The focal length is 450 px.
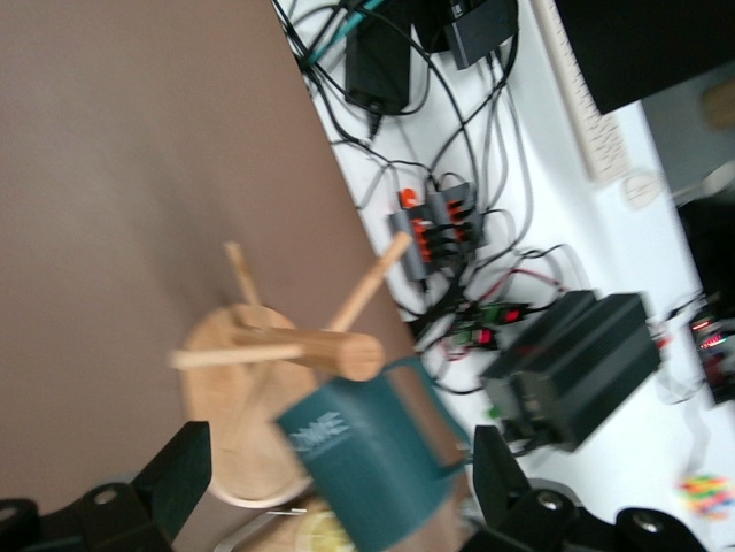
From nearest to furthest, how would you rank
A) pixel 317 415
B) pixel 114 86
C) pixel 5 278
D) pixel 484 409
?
1. pixel 317 415
2. pixel 5 278
3. pixel 114 86
4. pixel 484 409

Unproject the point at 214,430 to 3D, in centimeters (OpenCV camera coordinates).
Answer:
(-16.2, 15.4, 45.7)

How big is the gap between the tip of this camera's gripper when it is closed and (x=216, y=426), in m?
0.342

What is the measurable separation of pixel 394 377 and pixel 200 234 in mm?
291

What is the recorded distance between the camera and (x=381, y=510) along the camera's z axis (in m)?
0.260

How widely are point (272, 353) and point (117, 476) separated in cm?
28.0

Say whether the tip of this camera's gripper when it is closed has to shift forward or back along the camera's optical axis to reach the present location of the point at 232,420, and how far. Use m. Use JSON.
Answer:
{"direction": "forward", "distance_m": 0.302}

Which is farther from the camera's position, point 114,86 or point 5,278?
point 114,86

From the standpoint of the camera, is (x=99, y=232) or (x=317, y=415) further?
(x=99, y=232)

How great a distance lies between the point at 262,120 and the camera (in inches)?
20.33

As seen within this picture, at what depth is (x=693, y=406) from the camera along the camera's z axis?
0.907 meters

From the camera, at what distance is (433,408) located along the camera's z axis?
23.54 inches

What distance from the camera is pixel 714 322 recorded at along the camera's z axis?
93.5 centimetres

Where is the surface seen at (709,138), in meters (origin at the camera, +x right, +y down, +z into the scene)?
(1.876, -0.789, 2.449)

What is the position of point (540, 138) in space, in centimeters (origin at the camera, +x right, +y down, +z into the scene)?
(28.7, -24.1, 75.1)

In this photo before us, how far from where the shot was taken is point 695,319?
929mm

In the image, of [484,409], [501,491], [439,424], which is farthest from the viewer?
[484,409]

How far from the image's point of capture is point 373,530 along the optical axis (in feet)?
0.855

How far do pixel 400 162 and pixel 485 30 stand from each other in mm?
229

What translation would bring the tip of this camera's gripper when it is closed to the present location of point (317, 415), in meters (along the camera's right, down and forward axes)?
(-0.021, 0.015, 0.092)

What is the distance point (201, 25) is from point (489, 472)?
542 millimetres

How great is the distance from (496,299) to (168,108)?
19.70 inches

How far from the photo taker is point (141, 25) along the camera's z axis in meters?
0.460

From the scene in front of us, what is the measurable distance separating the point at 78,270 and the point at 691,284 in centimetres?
109.7

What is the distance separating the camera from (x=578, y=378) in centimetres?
57.5

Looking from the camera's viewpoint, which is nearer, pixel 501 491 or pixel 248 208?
pixel 501 491

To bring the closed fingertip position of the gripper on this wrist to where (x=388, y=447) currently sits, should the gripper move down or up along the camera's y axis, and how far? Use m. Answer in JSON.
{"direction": "down", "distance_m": 0.037}
